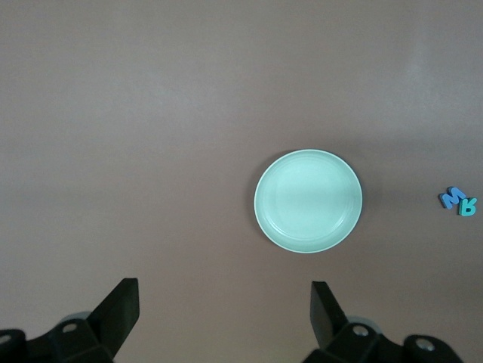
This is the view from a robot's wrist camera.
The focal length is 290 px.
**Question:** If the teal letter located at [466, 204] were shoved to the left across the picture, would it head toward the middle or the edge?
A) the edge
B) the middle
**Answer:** B

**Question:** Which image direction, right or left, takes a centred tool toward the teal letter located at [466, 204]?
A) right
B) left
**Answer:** A

